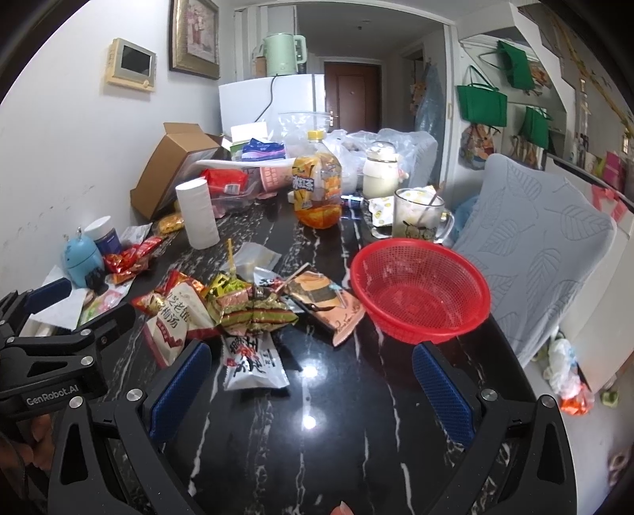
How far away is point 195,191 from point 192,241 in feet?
0.35

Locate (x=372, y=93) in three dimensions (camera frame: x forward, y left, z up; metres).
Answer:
(3.024, -0.959, 2.803)

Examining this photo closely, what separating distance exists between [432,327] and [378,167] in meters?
0.43

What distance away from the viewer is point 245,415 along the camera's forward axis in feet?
0.64

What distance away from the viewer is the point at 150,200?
53.3 centimetres

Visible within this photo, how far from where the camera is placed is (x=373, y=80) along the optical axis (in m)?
2.88

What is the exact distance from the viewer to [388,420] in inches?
7.35

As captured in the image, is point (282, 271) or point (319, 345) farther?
point (282, 271)

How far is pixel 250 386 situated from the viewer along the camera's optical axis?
208 millimetres

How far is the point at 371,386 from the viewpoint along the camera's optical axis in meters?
0.22

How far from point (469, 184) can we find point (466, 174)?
8.8cm

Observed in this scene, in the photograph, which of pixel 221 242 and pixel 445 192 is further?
pixel 445 192

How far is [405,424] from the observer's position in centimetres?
18.0

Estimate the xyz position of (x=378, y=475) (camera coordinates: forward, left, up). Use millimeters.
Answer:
(143, -55, -169)

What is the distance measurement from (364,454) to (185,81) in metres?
1.22

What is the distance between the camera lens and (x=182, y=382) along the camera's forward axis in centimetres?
7.9
